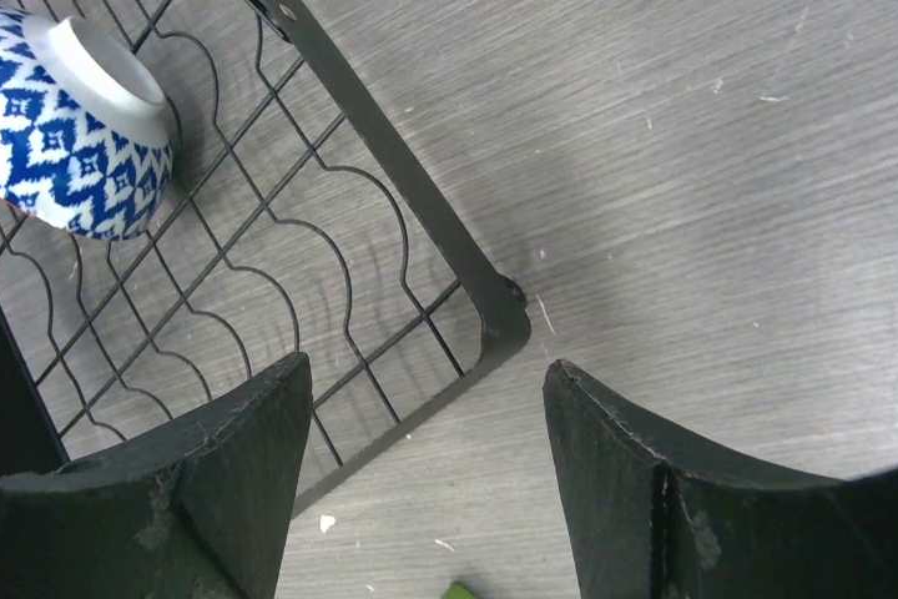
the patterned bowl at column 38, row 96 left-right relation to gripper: Left
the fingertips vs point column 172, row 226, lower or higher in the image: Lower
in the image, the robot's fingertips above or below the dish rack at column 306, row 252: Below
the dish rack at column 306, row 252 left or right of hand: Left
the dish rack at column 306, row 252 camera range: 27 cm
